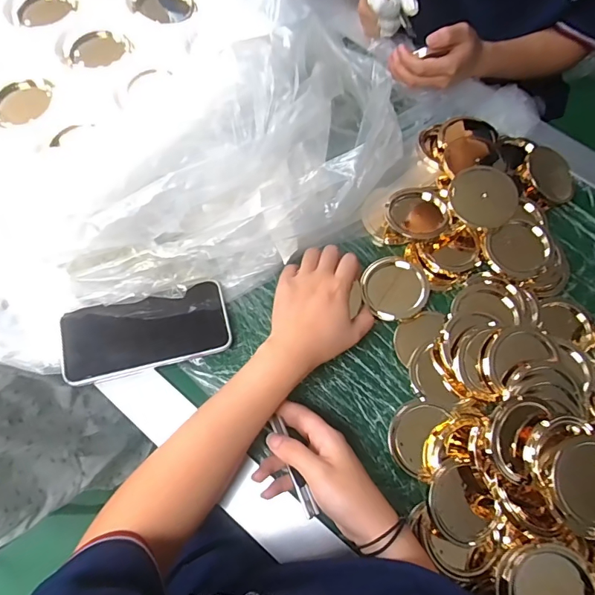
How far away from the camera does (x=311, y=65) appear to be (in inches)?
18.41

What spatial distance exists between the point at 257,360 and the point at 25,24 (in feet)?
1.486

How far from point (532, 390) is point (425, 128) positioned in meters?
0.346

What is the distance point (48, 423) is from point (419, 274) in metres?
0.685

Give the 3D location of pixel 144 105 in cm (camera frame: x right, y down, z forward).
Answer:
(-15.6, -19.6, 46.7)

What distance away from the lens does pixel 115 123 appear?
467 mm

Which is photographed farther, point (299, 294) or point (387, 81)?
point (387, 81)

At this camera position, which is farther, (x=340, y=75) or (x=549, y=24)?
(x=549, y=24)

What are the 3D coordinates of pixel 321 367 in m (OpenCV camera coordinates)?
(0.025, 0.072, 0.448)

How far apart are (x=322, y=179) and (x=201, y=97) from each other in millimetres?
162

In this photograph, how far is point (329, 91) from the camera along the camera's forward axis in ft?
1.546

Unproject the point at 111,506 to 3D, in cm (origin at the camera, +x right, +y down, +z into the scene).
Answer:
(-13.5, 15.2, 32.2)

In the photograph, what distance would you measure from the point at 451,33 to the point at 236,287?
1.264ft

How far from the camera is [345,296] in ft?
1.357

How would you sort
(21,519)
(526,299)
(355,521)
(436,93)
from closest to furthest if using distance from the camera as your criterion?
(355,521) < (526,299) < (436,93) < (21,519)

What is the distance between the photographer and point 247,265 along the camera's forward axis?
0.460m

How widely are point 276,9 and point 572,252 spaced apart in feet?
1.357

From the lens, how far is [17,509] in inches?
28.20

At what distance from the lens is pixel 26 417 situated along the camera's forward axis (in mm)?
727

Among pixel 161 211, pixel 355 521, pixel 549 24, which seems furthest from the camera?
pixel 549 24

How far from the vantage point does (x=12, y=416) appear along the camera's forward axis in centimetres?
68.7

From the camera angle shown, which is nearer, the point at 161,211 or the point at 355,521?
the point at 355,521

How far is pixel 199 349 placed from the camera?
444 millimetres
